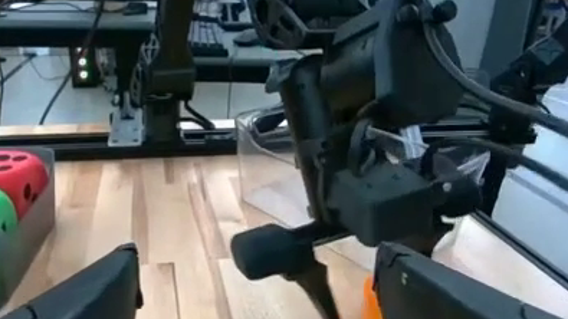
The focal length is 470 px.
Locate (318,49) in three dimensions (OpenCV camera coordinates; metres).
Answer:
(0.022, -0.074, 0.327)

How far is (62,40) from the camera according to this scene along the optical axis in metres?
1.073

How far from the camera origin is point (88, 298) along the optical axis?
0.237ft

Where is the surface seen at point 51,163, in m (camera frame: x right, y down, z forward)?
(-0.254, 0.003, 0.478)

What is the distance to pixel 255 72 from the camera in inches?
45.84

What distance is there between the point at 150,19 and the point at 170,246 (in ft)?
2.544

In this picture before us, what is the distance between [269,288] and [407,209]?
7.33 inches

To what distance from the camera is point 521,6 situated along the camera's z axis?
2.187 metres

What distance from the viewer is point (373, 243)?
0.290m

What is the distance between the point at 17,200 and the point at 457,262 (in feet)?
1.452

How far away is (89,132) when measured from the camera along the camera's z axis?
72.5 cm

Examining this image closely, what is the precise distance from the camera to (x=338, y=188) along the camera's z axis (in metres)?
0.315

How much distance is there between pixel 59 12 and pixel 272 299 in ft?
3.420

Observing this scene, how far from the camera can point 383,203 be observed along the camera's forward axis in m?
0.283

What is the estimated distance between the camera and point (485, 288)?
0.280ft

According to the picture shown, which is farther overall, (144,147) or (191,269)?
(144,147)

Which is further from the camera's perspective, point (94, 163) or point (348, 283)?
point (94, 163)

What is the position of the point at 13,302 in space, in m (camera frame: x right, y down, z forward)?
(-0.236, 0.125, 0.372)

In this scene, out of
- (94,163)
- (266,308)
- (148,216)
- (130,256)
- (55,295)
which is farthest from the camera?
(94,163)

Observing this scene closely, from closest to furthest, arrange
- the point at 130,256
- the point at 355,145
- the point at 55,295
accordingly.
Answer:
the point at 55,295
the point at 130,256
the point at 355,145

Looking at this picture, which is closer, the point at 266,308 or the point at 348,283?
the point at 266,308

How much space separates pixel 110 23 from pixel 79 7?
220 millimetres

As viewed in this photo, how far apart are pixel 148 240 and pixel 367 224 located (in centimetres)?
28.0
